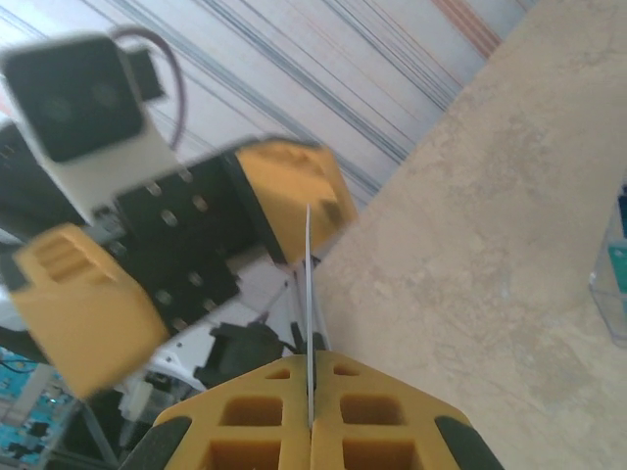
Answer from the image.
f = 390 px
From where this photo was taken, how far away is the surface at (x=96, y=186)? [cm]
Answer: 16.4 centimetres
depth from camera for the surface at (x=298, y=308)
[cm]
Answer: 66.4 centimetres
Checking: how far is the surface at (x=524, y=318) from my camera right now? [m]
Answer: 0.311 metres
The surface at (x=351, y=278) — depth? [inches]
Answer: 22.5 inches
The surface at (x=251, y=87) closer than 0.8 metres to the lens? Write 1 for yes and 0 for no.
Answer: 1
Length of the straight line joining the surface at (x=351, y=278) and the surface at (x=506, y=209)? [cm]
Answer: 24.7 centimetres
